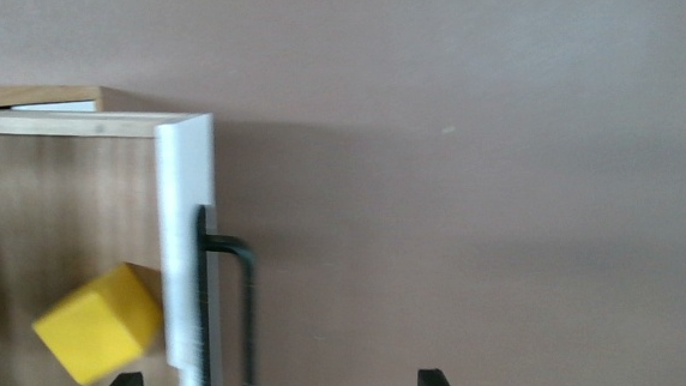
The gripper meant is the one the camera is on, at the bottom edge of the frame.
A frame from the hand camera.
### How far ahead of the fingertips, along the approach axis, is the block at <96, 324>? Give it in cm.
11.6 cm

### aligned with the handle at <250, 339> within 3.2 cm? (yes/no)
no

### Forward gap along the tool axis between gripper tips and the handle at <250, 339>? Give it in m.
0.142 m

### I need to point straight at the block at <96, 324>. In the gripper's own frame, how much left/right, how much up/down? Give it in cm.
left: 11.9 cm and down: 2.4 cm

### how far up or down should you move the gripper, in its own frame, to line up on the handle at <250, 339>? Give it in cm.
down: 4.4 cm

